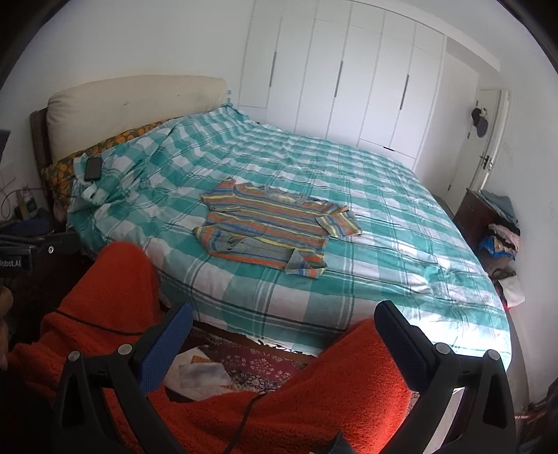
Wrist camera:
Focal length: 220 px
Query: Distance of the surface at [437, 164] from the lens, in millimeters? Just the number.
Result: 2447
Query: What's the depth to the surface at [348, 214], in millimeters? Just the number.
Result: 757
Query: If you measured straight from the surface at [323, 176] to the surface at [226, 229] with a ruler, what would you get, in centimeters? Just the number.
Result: 64
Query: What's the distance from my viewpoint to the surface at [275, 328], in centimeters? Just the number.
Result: 44
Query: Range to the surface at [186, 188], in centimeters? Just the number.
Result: 77
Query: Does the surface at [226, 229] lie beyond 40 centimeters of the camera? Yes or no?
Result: yes
